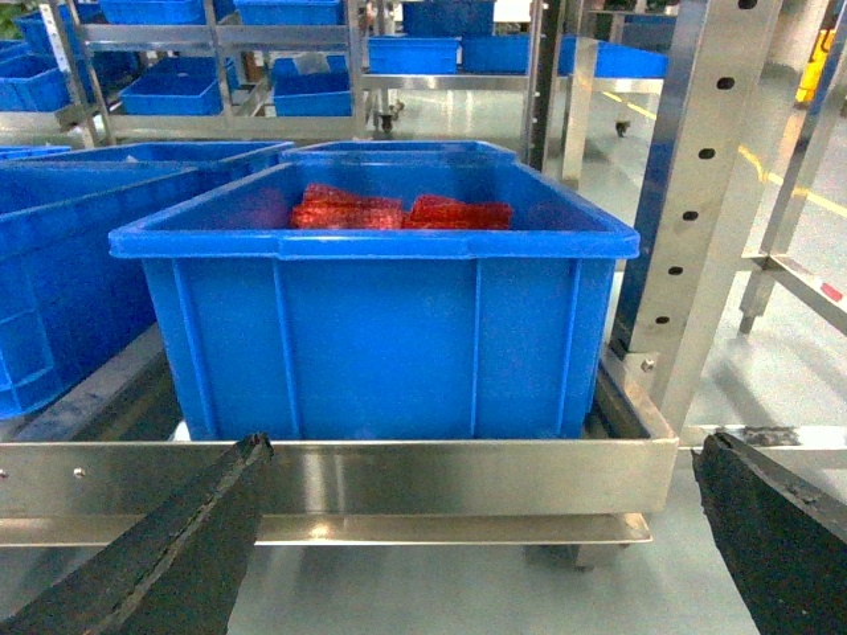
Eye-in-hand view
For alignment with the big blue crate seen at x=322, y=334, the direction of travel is left.
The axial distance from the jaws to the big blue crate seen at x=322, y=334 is 24.0 cm.
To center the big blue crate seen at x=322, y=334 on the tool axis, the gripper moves 8.9 cm left and 11.8 cm down.
